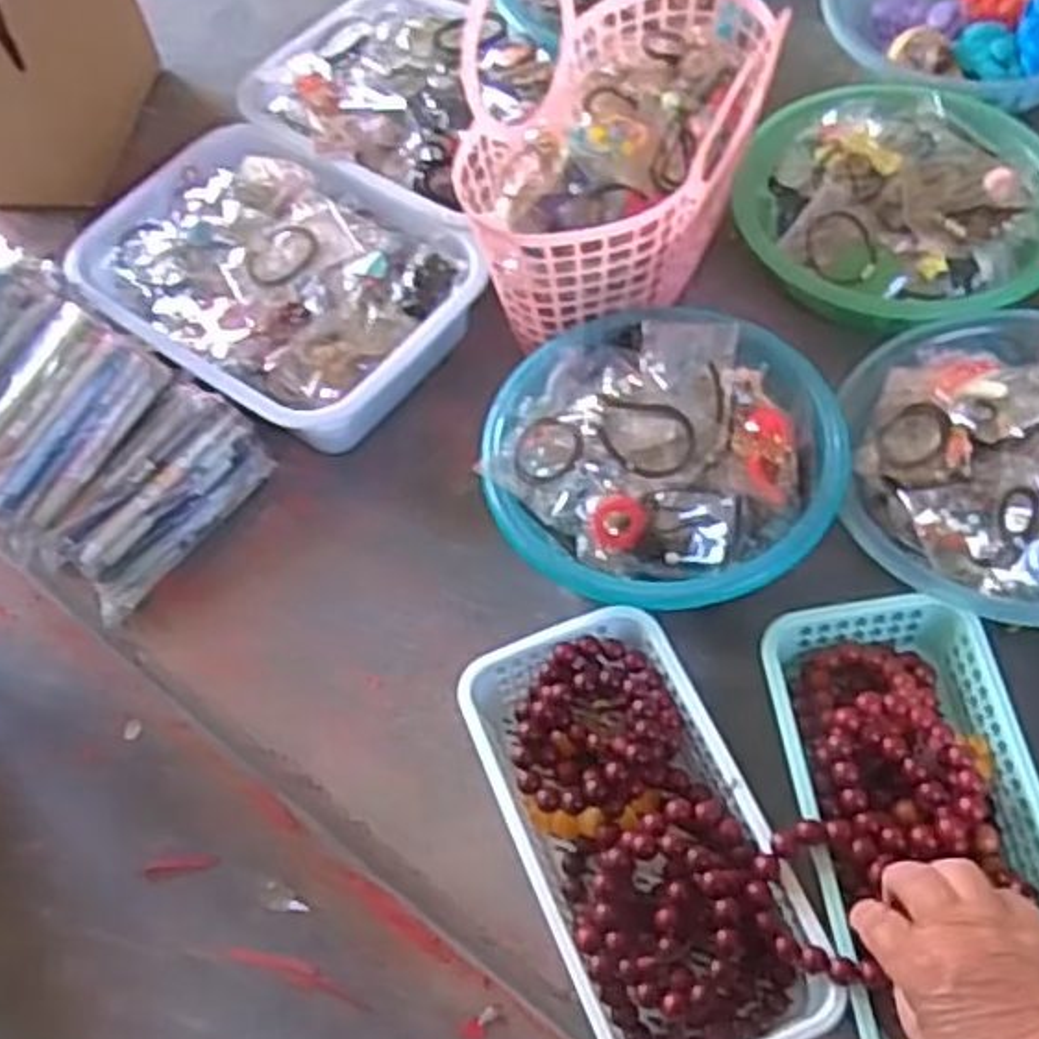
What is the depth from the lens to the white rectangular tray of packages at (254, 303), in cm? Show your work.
Opposite edges: (121, 197), (434, 367)
Actual size across the line of sight ≈ 26.8 cm
Size in pixels = √((434 − 121)² + (367 − 197)²) = 356 px
Focal length ≈ 1080 px
Depth = focal length × actual size ÷ size in pixels = 1080 × 26.8 ÷ 356 = 81.3 cm
